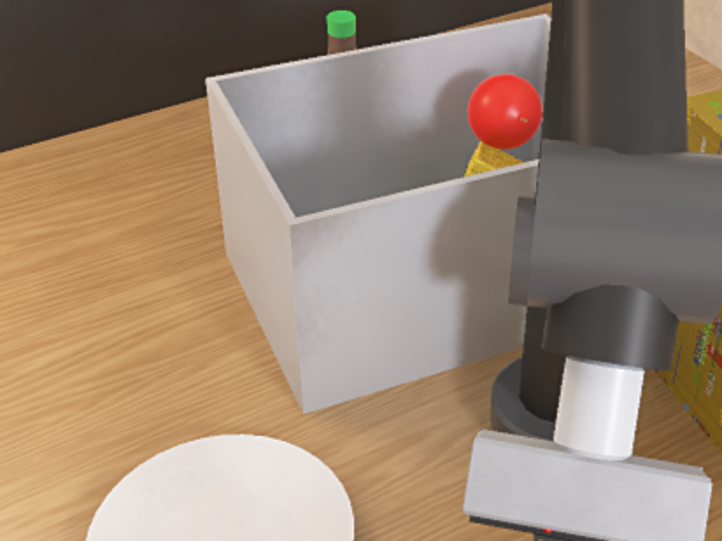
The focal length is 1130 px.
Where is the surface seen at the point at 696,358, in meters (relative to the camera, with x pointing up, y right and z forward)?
(-0.080, 0.305, 1.012)

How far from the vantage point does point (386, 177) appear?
126.4cm

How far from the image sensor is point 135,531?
37.76 inches

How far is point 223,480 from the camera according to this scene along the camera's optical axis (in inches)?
39.39

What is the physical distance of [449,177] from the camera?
129.7 cm

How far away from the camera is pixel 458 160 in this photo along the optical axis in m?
1.287

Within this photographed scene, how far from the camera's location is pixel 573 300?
1.904 ft

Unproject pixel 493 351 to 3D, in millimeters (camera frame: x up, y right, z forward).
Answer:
(-80, 131, 1115)

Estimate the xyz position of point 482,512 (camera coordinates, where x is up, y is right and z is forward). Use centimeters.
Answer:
(-12.7, 6.4, 59.7)

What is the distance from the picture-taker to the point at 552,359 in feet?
3.137

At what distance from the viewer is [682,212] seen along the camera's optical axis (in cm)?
55.5

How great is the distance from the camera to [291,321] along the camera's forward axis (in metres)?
1.013
